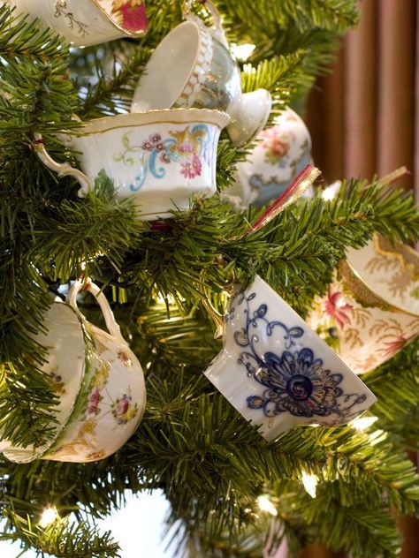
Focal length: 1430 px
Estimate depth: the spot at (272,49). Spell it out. one hundred four centimetres
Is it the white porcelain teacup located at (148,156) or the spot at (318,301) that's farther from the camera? the spot at (318,301)
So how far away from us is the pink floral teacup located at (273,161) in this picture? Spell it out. ninety-five centimetres
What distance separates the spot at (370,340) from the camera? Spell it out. eighty-eight centimetres
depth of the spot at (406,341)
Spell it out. eighty-eight centimetres
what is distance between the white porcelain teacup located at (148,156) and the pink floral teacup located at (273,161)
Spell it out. twenty-four centimetres
